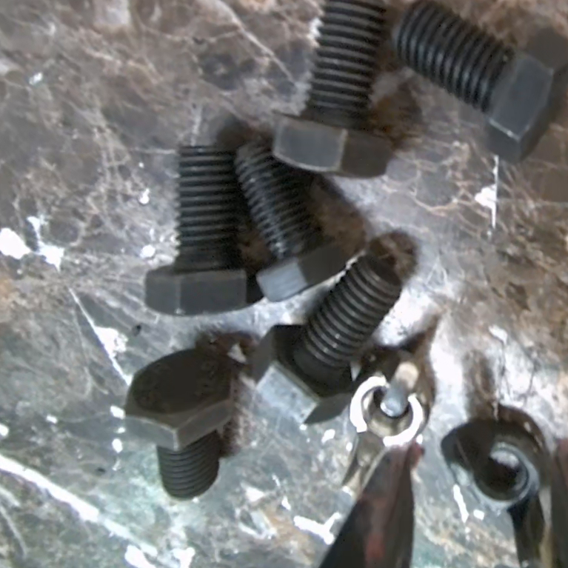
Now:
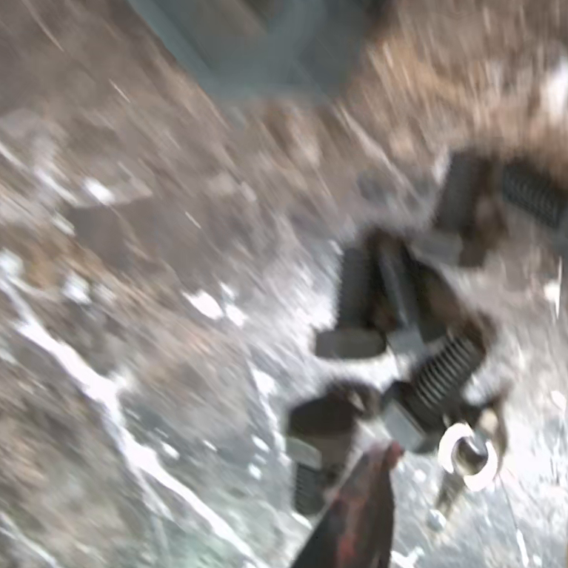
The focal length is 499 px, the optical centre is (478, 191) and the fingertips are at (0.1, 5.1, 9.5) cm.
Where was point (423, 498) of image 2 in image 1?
[335, 459]
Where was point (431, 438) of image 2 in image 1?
[330, 400]
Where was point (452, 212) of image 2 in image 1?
[337, 94]
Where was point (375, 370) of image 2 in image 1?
[255, 313]
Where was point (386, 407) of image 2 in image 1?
[266, 368]
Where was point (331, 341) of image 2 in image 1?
[171, 286]
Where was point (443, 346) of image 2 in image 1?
[340, 280]
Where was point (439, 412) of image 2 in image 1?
[343, 363]
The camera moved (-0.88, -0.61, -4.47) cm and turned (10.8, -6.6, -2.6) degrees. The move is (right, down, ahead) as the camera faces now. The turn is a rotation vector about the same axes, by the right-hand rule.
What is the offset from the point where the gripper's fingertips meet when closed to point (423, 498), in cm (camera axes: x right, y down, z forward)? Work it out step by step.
Same point in image 1: (335, 459)
Lens distortion: small
Without the rotation = (335, 459) rotated by (-10.8, 6.6, 2.6) degrees = (366, 578)
Shift in y = 578 − 498 = 80 px
Pixels from centre = 578 − 191 = 387 px
Depth = (focal length × move down − pixels from centre × move ahead) ÷ shift = (499 × (-0.61) − 387 × (-4.47)) ÷ 80 = (-304.39 − (-1729.89)) ÷ 80 = 1425.5 ÷ 80 = 17.8 cm
Right of the camera ≈ -2.0 cm
Down from the camera ≈ 10.2 cm
Offset = (right, down, depth) − fingertips = (-2.0, 10.2, 17.8) − (0.1, 5.1, 9.5) = (-2.1, 5.1, 8.3) cm
Between the fingers? no
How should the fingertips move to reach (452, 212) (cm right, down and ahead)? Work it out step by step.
Same point in image 1: (337, 94)
Lens distortion: small
Without the rotation = (337, 94) rotated by (-10.8, 6.6, 2.6) degrees = (402, 186)
Shift in x = 402 − 452 = -50 px
Pixels from centre = 402 − 478 = -76 px
Depth = (focal length × move right − pixels from centre × move ahead) ÷ shift = (499 × (-0.88) − (-76) × (-4.47)) ÷ (-50) = (-439.12 − 339.72) ÷ (-50) = -778.84 ÷ (-50) = 15.6 cm
Right of the camera = (x − centre x) × depth ÷ focal length = (452 − 478) × 15.6 ÷ 499 = -0.8 cm
Down from the camera = (y − centre y) × depth ÷ focal length = (212 − 191) × 15.6 ÷ 499 = 0.7 cm
Offset = (right, down, depth) − fingertips = (-0.8, 0.7, 15.6) − (0.1, 5.1, 9.5) = (-0.9, -4.4, 6.1) cm
Between the fingers? no
